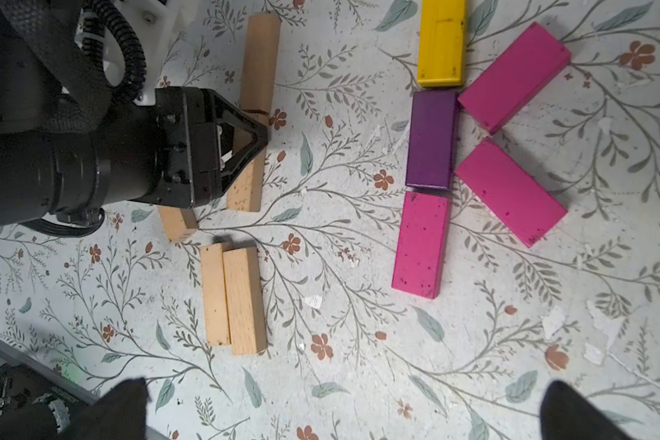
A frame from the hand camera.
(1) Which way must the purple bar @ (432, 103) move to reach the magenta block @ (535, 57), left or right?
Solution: Right
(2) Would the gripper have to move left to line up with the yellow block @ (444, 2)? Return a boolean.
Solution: False
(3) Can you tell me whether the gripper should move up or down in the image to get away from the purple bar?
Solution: Down
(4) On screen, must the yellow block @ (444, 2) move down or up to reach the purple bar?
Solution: Down
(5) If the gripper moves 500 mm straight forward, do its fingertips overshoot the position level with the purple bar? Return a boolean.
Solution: True
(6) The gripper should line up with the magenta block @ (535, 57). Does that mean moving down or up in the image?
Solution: Up
